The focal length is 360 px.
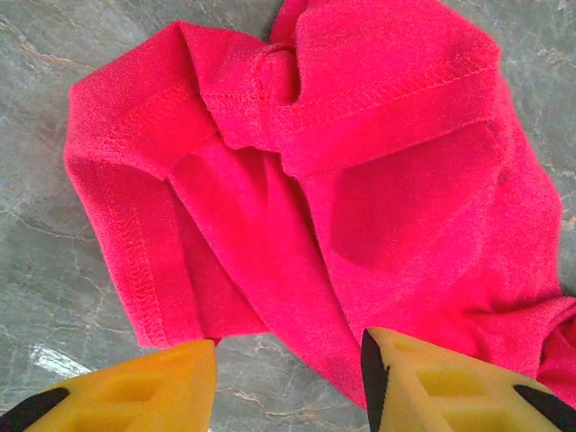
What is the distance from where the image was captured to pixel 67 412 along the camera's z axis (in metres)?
0.058

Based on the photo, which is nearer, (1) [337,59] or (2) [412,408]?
(2) [412,408]

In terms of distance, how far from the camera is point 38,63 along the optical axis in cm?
11.4

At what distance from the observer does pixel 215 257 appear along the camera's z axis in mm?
145

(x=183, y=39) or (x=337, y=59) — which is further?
(x=183, y=39)

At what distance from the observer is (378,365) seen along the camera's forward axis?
7.8 centimetres

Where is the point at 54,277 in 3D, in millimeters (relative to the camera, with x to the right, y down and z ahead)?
(-83, 22, 128)

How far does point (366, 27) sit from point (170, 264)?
103 millimetres

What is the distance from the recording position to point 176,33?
0.123 metres

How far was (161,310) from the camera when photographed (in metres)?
0.133

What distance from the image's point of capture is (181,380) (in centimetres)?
6.7

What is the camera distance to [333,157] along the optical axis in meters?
0.103

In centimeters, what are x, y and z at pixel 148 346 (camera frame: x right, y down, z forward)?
(-5.2, 4.9, 13.5)

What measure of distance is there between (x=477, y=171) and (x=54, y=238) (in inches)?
5.50

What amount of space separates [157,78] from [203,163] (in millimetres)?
32

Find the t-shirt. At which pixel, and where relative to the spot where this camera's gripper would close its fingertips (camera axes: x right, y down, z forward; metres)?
[361, 162], offset (0.021, -0.050, 0.009)

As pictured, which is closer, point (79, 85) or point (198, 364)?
point (198, 364)
